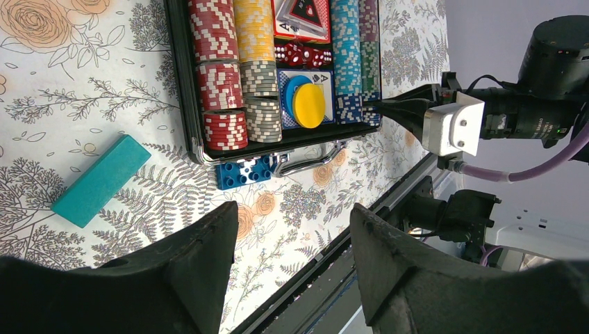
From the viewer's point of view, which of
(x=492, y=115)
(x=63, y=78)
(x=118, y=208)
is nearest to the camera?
(x=63, y=78)

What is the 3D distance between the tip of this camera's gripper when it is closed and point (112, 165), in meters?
0.17

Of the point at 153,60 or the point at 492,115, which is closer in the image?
the point at 153,60

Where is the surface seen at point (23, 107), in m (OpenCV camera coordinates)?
(-0.187, -0.043, 0.203)

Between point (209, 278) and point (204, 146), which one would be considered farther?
point (204, 146)

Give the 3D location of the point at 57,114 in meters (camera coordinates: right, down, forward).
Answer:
(-0.174, -0.041, 0.216)

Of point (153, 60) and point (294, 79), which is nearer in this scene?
point (153, 60)

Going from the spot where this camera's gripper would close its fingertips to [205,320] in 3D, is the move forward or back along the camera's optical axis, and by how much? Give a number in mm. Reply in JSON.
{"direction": "back", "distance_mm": 53}

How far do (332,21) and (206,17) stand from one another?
0.18 m

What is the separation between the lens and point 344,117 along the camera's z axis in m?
0.39

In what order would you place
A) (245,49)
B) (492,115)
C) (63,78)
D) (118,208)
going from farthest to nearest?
1. (492,115)
2. (245,49)
3. (118,208)
4. (63,78)

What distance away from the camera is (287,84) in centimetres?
32.3

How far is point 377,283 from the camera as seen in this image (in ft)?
0.31

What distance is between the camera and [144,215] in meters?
0.26

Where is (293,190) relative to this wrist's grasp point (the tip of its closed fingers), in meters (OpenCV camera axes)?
(-0.001, 0.007, 0.237)

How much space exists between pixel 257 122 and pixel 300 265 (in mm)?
218

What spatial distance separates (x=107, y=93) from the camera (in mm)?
236

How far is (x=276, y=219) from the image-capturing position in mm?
370

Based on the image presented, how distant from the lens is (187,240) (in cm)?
9.3

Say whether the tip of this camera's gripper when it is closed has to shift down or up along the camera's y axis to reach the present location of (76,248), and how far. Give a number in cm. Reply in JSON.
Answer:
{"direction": "down", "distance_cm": 4.3}

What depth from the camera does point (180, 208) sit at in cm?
28.6

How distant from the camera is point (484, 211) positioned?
489mm

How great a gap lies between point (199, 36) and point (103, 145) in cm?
11.7

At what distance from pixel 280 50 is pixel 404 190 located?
0.39 m

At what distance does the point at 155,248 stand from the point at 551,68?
34.0cm

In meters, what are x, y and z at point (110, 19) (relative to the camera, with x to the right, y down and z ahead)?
(-0.146, -0.119, 0.233)

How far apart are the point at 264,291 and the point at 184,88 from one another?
25.4 cm
